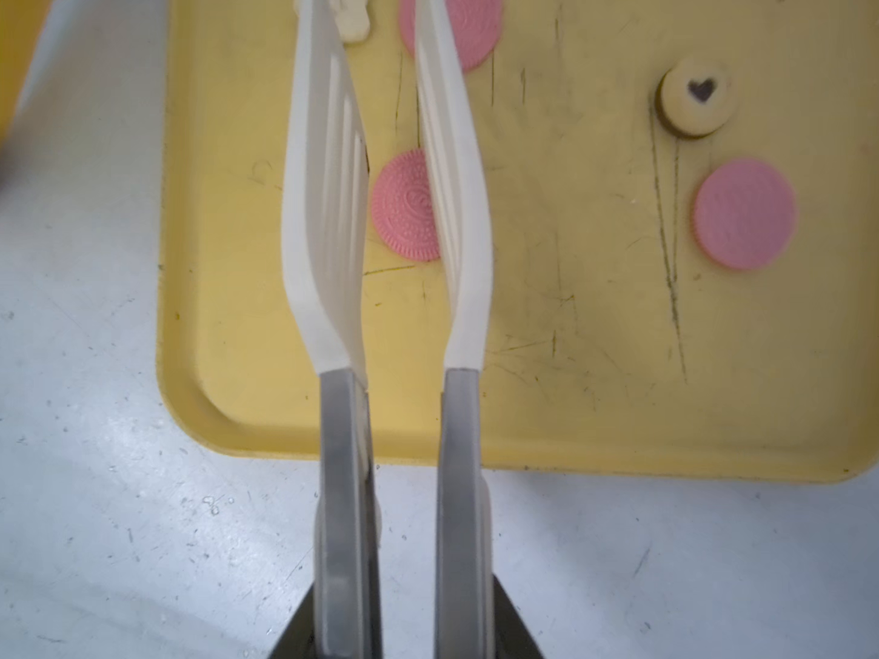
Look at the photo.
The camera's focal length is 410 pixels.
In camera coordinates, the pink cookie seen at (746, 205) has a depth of 17.2 centimetres.
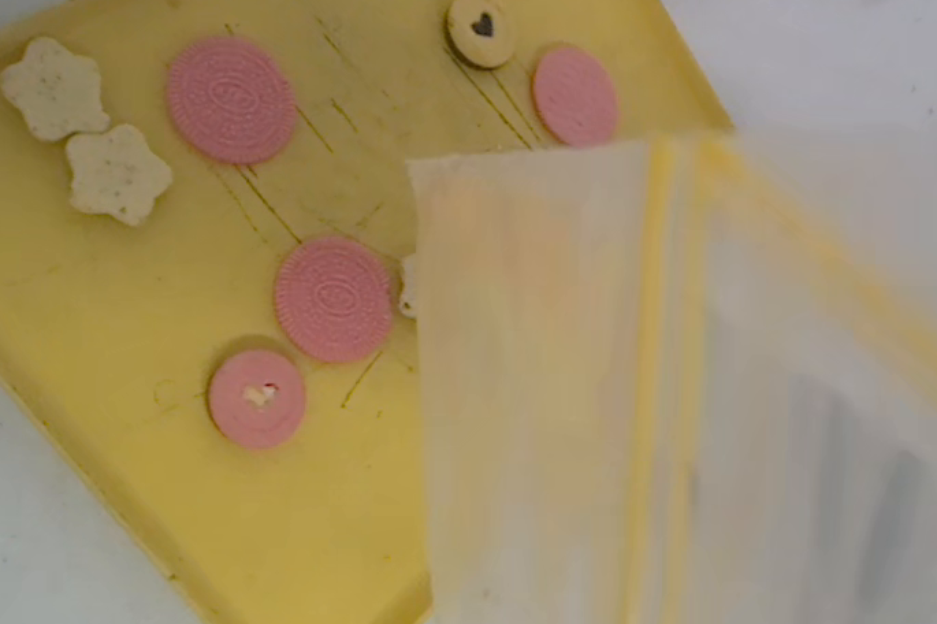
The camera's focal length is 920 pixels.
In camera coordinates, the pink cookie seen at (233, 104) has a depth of 32.1 centimetres.
